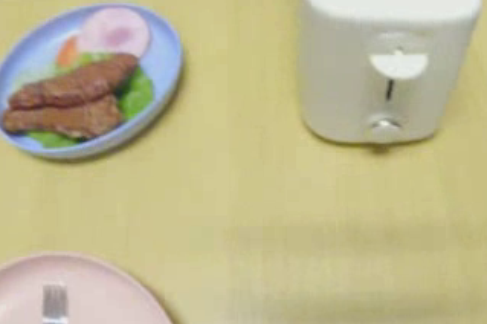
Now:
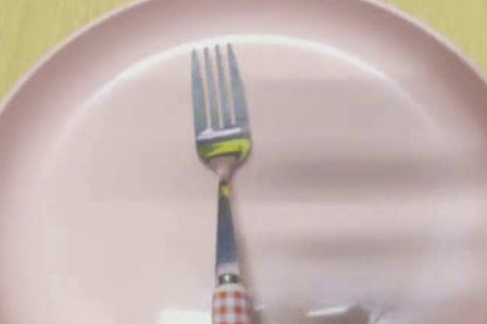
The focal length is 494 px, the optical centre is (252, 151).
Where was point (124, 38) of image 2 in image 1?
[12, 280]
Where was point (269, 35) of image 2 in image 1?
[83, 286]
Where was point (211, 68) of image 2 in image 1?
[53, 295]
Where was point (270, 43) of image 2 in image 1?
[83, 290]
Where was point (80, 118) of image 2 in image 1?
out of view
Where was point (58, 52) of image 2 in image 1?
out of view
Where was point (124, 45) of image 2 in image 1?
[13, 283]
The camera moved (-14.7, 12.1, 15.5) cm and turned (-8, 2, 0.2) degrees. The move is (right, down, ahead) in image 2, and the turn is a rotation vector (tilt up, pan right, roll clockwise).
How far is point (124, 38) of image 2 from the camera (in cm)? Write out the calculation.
In image 1: (12, 280)
Lens distortion: too large to triangulate
Depth ≈ 19.2 cm
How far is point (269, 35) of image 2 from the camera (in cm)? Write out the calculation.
In image 1: (83, 286)
Lens distortion: too large to triangulate
Depth ≈ 20.0 cm
